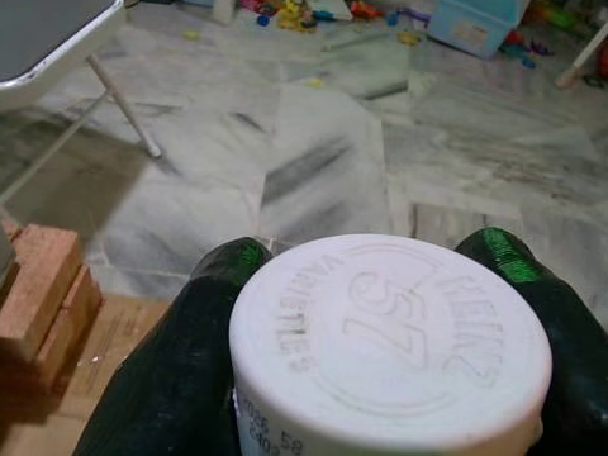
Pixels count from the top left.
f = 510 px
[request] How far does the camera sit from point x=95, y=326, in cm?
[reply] Approximately 91.5 centimeters.
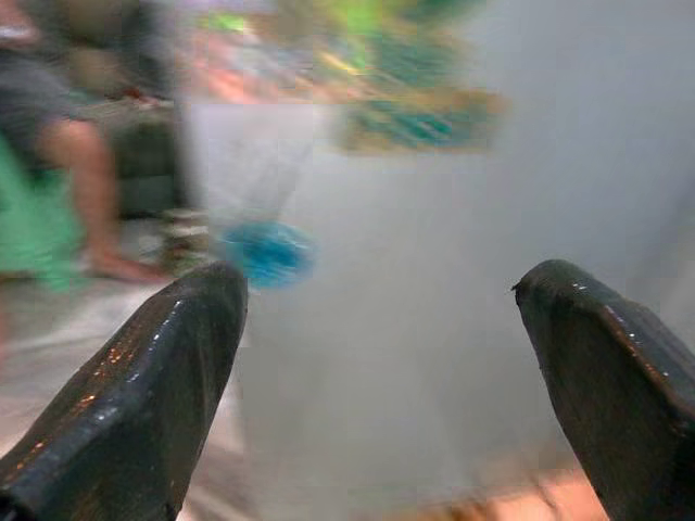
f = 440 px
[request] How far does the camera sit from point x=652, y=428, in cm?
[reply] Approximately 6.2 centimeters.
